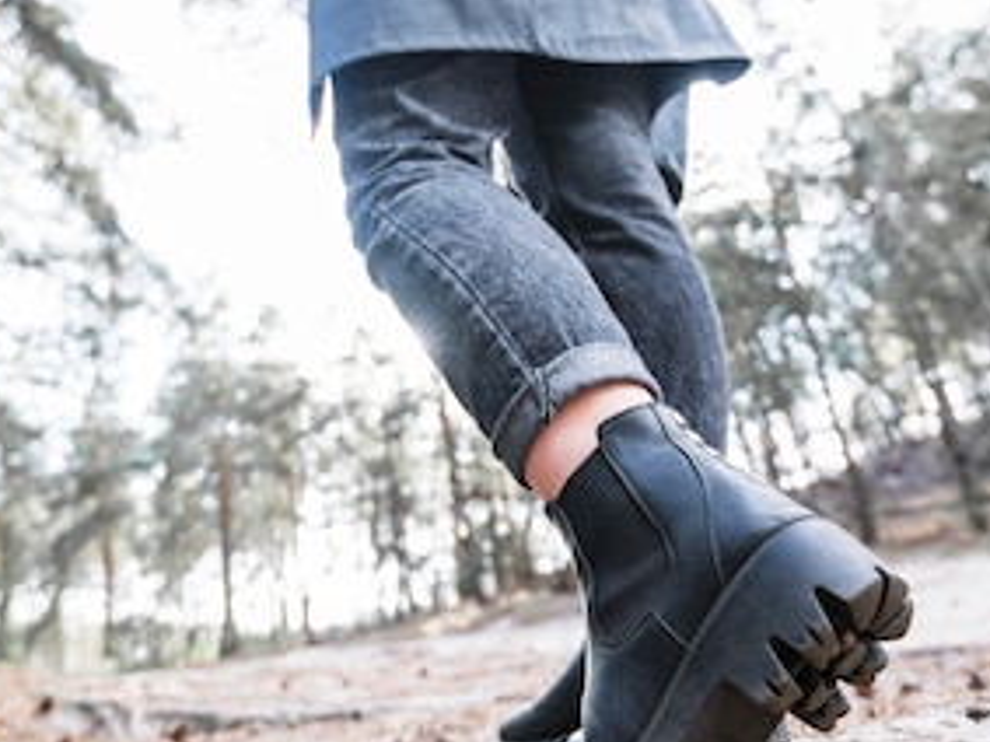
Given the spot at (393, 75) and the rolled jeans cuff seen at (561, 393), the farther one from the lens is the spot at (393, 75).
The distance between the lens and the spot at (659, 264) is 121 cm.
The spot at (575, 148) and the rolled jeans cuff seen at (561, 393) sit about 37 cm from each other.
Measured point to point, the spot at (659, 264) and the spot at (393, 75) are 33 cm apart.
